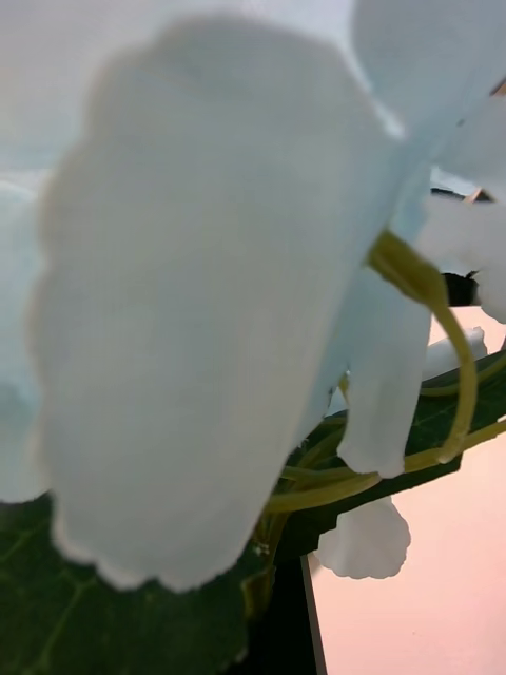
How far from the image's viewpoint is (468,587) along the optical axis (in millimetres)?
370

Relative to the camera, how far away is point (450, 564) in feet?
1.312

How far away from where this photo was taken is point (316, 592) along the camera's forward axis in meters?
0.513

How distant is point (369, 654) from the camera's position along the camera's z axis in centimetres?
40.1

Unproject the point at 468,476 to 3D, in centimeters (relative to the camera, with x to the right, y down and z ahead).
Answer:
(24.4, 15.2, 45.4)

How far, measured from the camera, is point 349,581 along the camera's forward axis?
0.484 meters

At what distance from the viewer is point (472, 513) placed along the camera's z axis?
420 mm

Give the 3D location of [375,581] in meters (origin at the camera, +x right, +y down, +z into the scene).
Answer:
(0.142, 0.269, 0.454)

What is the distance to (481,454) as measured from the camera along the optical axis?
1.519 ft

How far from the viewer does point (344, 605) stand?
18.34 inches

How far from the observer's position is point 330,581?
50.7cm

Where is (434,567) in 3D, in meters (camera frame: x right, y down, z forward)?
(0.187, 0.229, 0.410)
